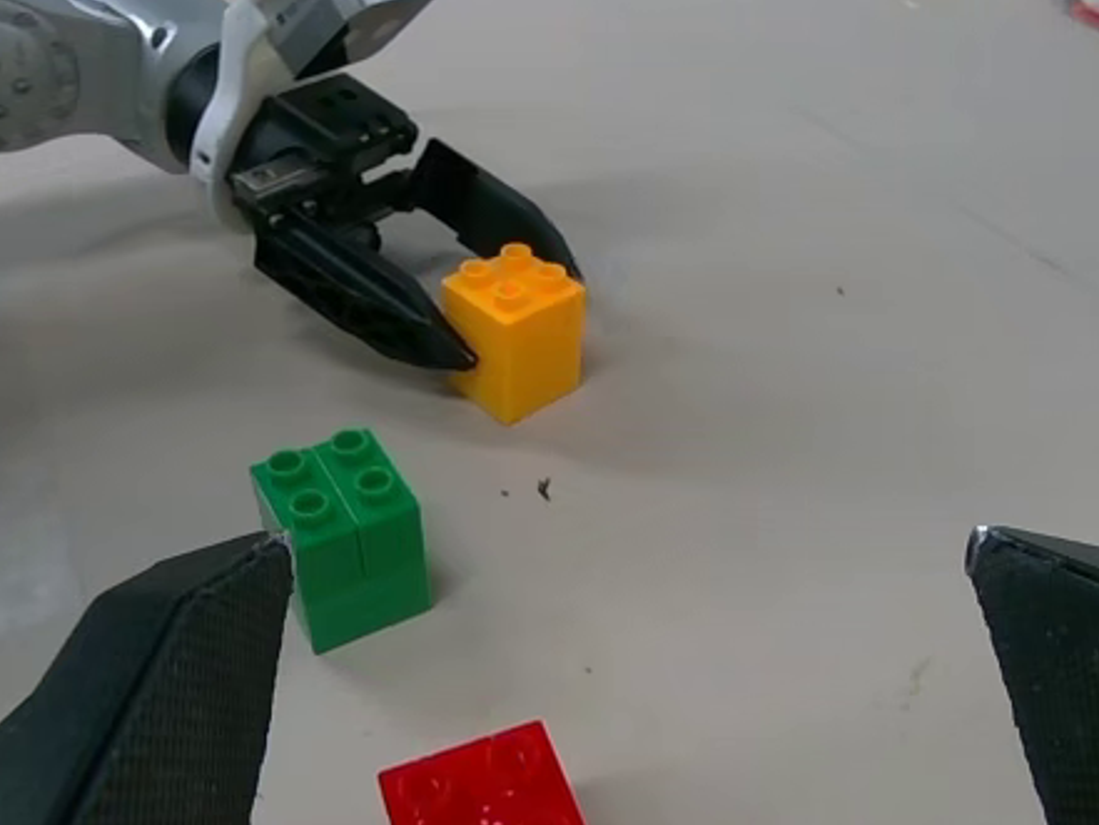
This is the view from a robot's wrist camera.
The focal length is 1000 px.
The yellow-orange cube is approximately 3.6 centimetres in width.
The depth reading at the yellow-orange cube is 27.6 centimetres.
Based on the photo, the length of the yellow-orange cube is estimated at 5.2 centimetres.
